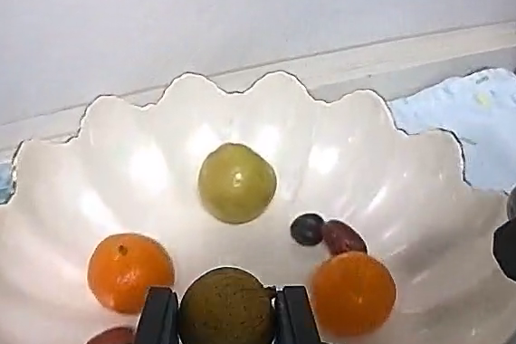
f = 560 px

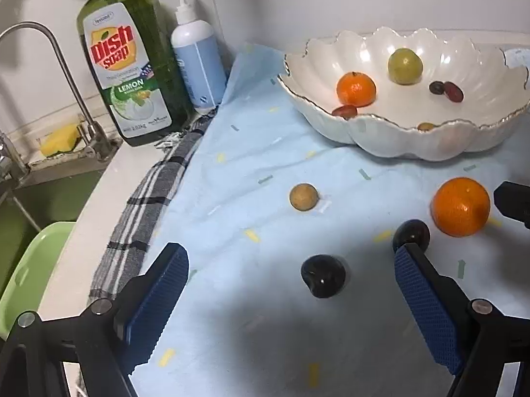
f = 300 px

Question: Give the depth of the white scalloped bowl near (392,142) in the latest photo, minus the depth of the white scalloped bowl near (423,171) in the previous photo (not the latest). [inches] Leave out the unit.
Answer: -4.1

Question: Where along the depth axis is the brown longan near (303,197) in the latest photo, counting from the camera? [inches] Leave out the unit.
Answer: 9.2

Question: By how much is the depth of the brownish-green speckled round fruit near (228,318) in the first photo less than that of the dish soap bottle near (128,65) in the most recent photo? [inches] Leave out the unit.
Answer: 7.9

